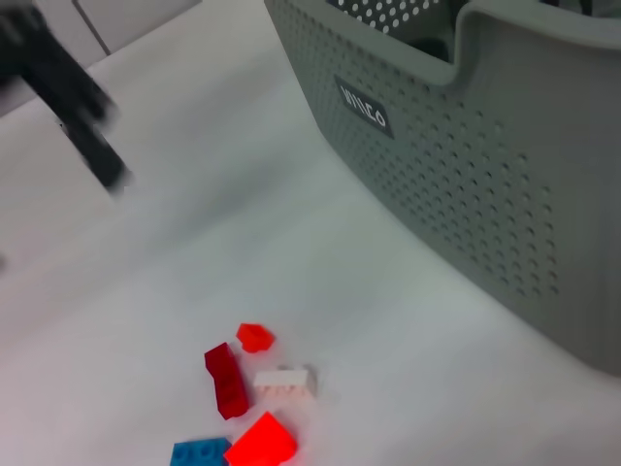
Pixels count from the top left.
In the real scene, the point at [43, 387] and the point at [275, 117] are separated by 28.1 centimetres, point to point.
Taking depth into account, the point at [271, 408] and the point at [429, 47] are 31.9 centimetres apart.
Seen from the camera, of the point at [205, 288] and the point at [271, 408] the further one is the point at [205, 288].
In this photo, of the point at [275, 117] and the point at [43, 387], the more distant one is the point at [275, 117].
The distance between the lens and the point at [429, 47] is 48.4 centimetres.
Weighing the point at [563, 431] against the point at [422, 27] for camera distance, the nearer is the point at [563, 431].
